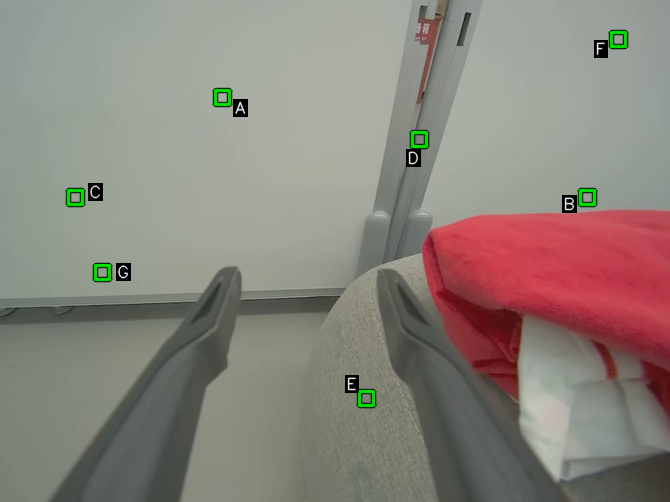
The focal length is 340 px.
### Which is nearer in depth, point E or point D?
Point E

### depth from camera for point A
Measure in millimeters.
Roughly 376mm

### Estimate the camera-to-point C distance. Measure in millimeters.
Roughly 399mm

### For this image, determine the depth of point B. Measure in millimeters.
Roughly 562mm

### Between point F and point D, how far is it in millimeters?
Roughly 256mm

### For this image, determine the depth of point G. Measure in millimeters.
Roughly 469mm

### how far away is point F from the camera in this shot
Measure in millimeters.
Roughly 427mm

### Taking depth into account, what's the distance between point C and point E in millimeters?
Roughly 430mm

